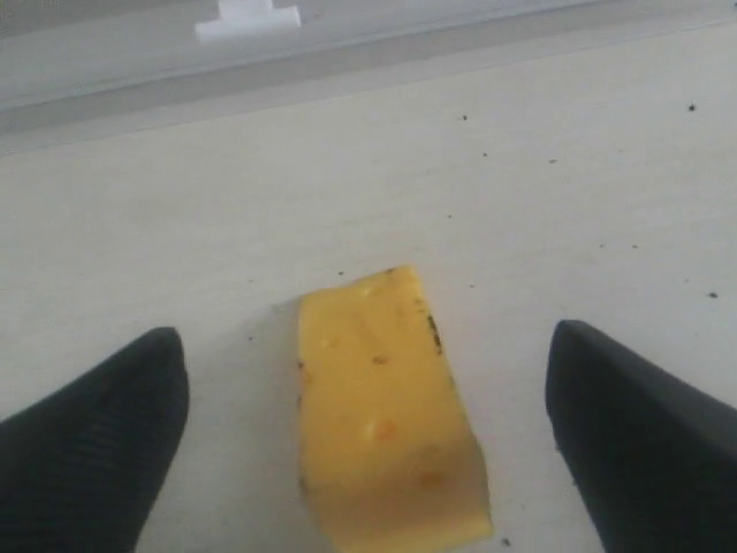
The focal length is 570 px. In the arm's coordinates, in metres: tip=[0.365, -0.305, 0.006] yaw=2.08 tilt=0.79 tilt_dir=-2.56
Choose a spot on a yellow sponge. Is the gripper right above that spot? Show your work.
Yellow sponge: at (386, 427)
Going straight down, the gripper lands at: (374, 402)
Error right in the image ≈ 0.004 m
Error up in the image ≈ -0.008 m
Image right, in the arm's axes = (cos(yaw), sin(yaw)) = (cos(2.08), sin(2.08)) = (-0.487, 0.873)
Image up, in the arm's axes = (-sin(yaw), cos(yaw)) = (-0.873, -0.487)
Move = error right × image right + error up × image up = 0.004 × (-0.487, 0.873) + (-0.008) × (-0.873, -0.487) = (0.005, 0.007) m
Target = tip + move = (0.365, -0.305) + (0.005, 0.007) = (0.370, -0.298) m
Length of the move = √(0.005² + 0.007²) = 0.009 m
Lined up (within 0.02 m)? 0.009 < 0.02, so yes
